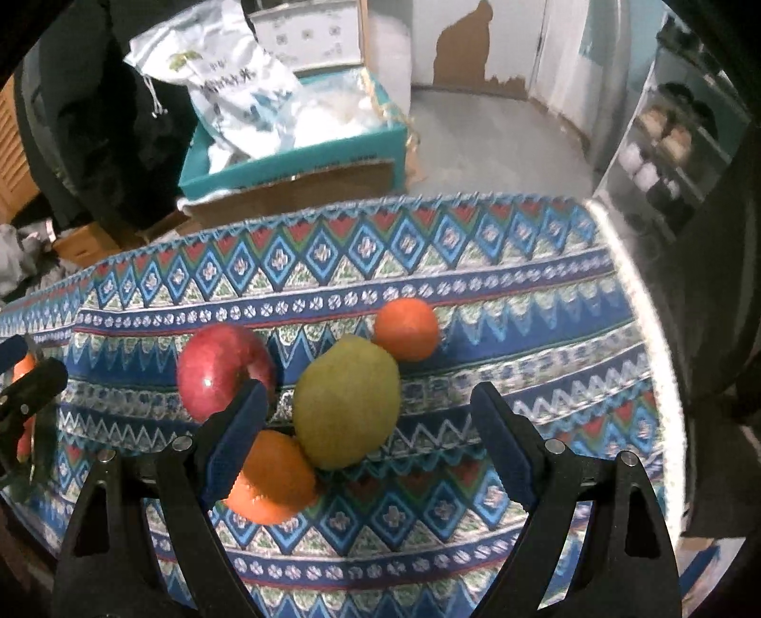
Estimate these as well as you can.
0.09 metres: is the small orange fruit at 405,324 wider than that? True or false? Answer: false
Give me the depth of the small orange fruit at 405,324. Tell me briefly. Answer: Depth: 0.182 metres.
Tell me how far into the scene the patterned cloth sits, measured from the camera. Tell me briefly. Answer: Close to 0.154 metres.
Between the red apple at 220,357 and the patterned cloth at 413,531, what's the distance? Tell me briefly. Answer: Just about 0.168 metres.
